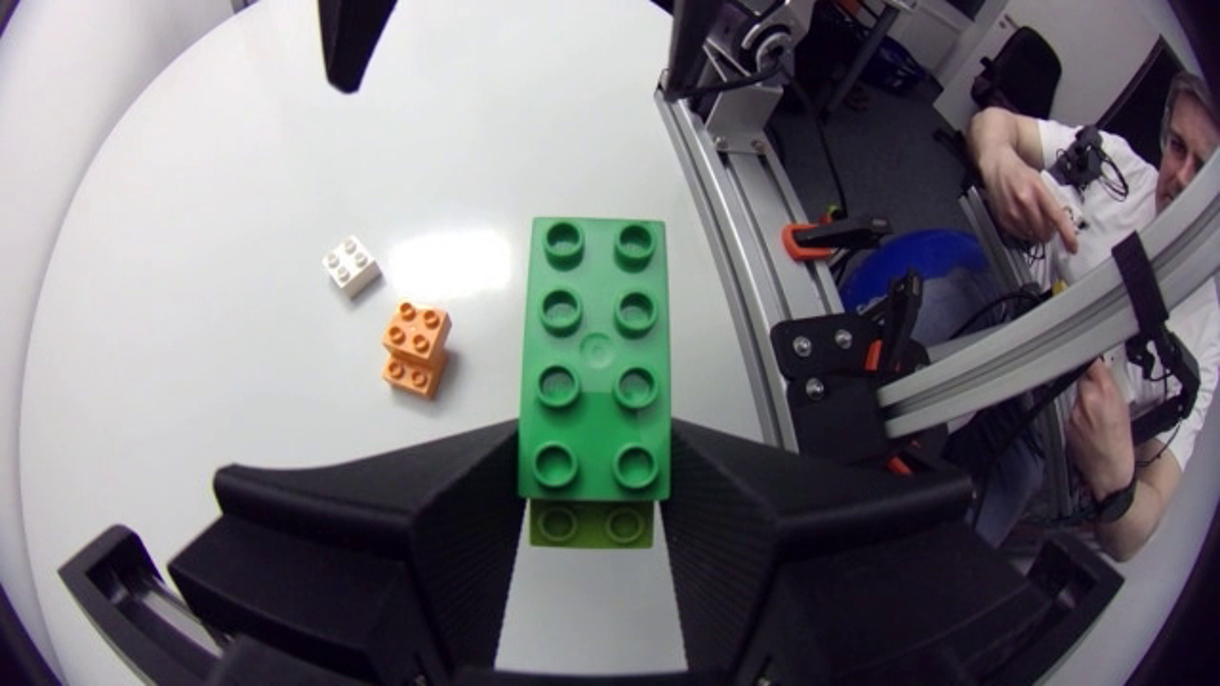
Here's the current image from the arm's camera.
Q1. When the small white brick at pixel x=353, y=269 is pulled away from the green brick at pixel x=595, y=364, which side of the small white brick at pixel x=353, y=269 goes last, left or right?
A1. right

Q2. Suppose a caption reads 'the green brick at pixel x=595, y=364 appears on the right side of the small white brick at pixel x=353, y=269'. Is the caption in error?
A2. no

